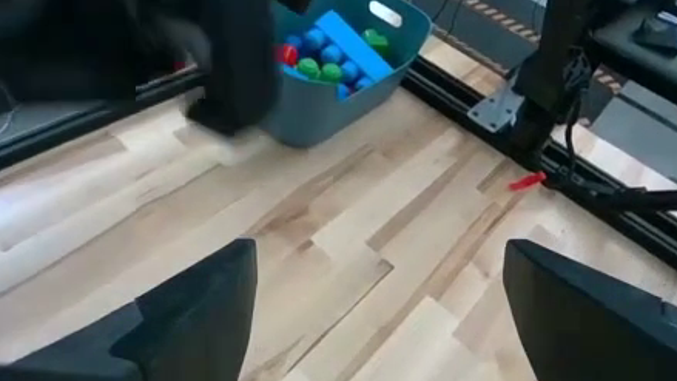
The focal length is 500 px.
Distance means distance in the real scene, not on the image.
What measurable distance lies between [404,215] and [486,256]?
0.107 metres

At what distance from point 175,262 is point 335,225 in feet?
0.584

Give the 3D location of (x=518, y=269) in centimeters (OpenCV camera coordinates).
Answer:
(3.6, 1.6, 10.0)

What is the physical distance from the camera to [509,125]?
0.728 m

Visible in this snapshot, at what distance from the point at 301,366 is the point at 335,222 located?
0.172 meters

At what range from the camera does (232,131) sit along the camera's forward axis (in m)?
0.171

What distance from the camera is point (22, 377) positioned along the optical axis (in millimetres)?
40

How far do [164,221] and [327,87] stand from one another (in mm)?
229

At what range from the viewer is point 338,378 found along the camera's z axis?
17.97 inches

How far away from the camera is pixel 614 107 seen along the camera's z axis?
8.723 ft

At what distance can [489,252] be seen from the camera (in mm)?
595

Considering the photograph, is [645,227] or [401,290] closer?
[401,290]

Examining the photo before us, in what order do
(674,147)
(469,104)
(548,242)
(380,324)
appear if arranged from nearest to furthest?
1. (380,324)
2. (548,242)
3. (469,104)
4. (674,147)

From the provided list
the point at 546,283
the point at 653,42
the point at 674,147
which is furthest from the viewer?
the point at 674,147

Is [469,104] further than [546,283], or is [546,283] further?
[469,104]

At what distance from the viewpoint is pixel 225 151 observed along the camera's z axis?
0.610m

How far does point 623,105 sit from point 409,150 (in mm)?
2511

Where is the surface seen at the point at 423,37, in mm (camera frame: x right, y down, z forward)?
(120, -216, 699)

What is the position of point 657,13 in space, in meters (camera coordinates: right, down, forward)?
(0.670, -0.372, 1.026)

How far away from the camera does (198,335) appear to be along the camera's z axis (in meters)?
0.074

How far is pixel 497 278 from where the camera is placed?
1.879ft

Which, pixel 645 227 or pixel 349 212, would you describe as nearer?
pixel 349 212

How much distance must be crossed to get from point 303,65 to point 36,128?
12.59 inches
